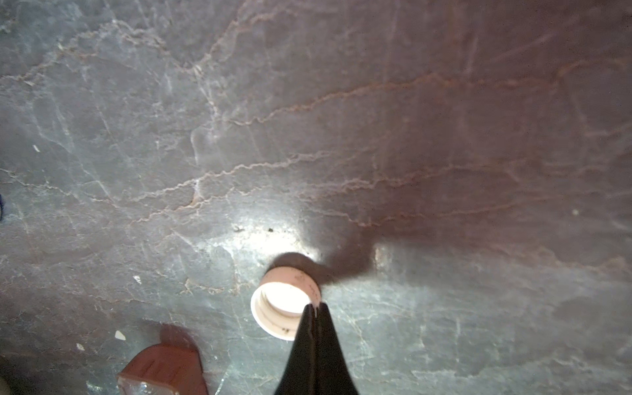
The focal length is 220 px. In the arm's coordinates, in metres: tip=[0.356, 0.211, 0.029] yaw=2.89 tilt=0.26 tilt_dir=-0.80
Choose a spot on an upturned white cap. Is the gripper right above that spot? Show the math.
Upturned white cap: at (274, 307)
Going straight down, the gripper lands at: (316, 294)
Offset right in the image: about -0.022 m
Offset up in the image: about -0.009 m
Image right, in the arm's axes = (cos(yaw), sin(yaw)) = (cos(2.89), sin(2.89)) = (-0.969, 0.249)
Image up, in the arm's axes = (-sin(yaw), cos(yaw)) = (-0.249, -0.969)
Move = offset right * image right + offset up * image up = -0.022 * (-0.969, 0.249) + (-0.009) * (-0.249, -0.969) = (0.024, 0.003) m
Target = tip + move = (0.356, 0.211) + (0.024, 0.003) = (0.380, 0.214) m
Distance to move = sqrt(0.024^2 + 0.003^2) = 0.024 m
Lined up (within 0.02 m)? 0.024 >= 0.02, so no
